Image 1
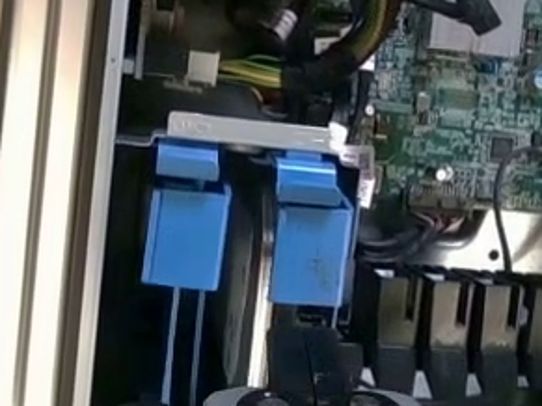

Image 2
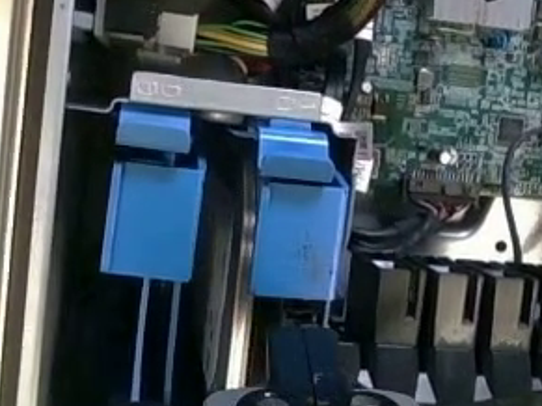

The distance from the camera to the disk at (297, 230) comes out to 17.2 cm.
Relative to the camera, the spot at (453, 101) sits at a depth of 31.8 cm.
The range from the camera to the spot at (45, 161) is 14.8 cm.
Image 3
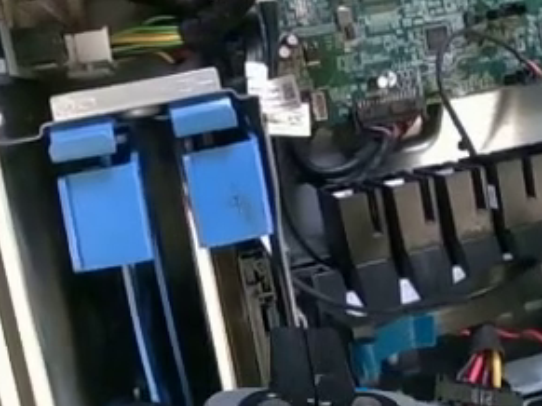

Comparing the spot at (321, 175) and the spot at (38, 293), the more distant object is the spot at (321, 175).
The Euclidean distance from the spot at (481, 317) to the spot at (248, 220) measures 6.3 cm.
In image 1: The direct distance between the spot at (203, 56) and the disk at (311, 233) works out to 7.8 cm.
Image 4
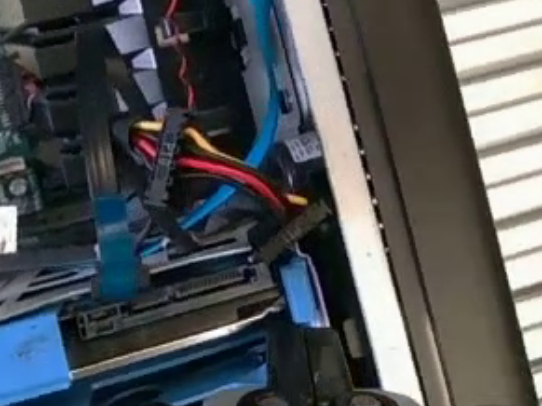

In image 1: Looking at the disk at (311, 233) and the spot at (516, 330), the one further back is the spot at (516, 330).
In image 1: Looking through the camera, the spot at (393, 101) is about 34.1 cm away.
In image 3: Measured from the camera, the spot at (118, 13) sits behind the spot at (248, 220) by 12.1 cm.
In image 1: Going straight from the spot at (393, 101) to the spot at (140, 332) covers 17.0 cm.
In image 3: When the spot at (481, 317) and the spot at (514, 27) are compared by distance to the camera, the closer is the spot at (481, 317).
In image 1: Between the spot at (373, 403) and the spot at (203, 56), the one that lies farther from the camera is the spot at (203, 56).
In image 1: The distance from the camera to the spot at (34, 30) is 33.0 cm.
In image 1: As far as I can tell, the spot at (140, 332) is 23.4 cm from the camera.
